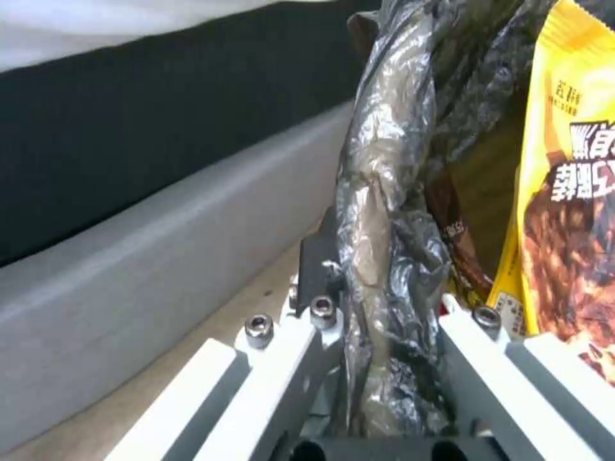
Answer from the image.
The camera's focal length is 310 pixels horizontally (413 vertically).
**Question:** depth of the surface at (77, 294)
(Unit: millimetres) Format: JSON
**Answer:** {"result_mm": 244}

**Question:** Say which is more distant from the camera: the surface at (252, 80) or the surface at (98, 55). Format: JSON
**Answer:** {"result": "surface at (252, 80)"}

**Question:** Looking at this photo, what's the depth of the surface at (123, 194)? (Unit: millimetres) Format: JSON
**Answer:** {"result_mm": 275}

**Question:** Estimate the distance from the camera to the surface at (202, 249). (Unit: millimetres) Format: JSON
**Answer:** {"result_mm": 328}

